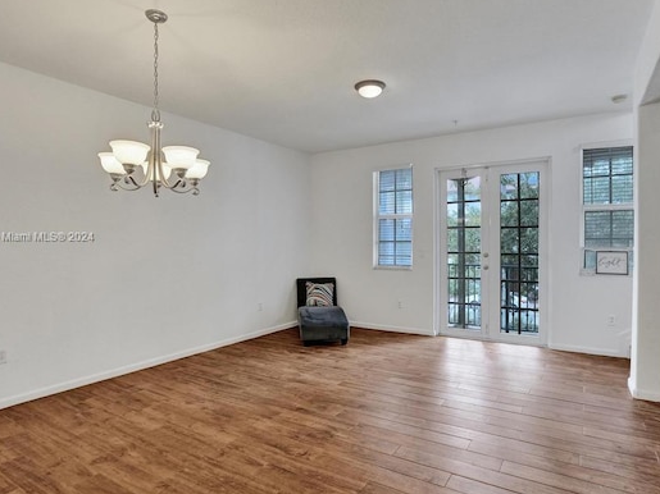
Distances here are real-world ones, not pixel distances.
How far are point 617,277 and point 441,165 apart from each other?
7.88ft

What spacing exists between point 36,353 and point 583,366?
5048mm

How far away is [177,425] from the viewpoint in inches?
114

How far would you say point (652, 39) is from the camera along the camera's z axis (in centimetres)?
245

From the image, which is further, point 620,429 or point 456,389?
point 456,389

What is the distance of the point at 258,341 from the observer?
533 centimetres

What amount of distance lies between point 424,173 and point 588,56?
8.66ft

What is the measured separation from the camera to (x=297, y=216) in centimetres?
627

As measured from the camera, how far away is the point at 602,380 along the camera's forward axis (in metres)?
3.65

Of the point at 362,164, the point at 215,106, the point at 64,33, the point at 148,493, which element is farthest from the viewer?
the point at 362,164

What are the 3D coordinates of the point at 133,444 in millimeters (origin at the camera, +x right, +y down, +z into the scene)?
(-1254, 1267, 2642)

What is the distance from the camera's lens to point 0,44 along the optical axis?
113 inches

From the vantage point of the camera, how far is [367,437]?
2686 mm

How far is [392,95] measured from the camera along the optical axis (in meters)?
3.82

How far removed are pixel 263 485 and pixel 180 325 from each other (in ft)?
9.04

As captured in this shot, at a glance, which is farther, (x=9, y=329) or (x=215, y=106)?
(x=215, y=106)

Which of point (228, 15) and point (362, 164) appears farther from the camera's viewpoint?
point (362, 164)

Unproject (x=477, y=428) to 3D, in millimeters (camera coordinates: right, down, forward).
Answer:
(1016, 1244, 2787)

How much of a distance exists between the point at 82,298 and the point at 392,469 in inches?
120

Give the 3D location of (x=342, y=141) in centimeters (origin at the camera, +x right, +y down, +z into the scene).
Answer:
(19, -150, 567)

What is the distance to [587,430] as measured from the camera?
273cm

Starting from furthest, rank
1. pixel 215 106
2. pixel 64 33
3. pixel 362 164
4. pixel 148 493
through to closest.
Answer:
pixel 362 164, pixel 215 106, pixel 64 33, pixel 148 493

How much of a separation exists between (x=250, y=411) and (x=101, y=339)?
175 centimetres
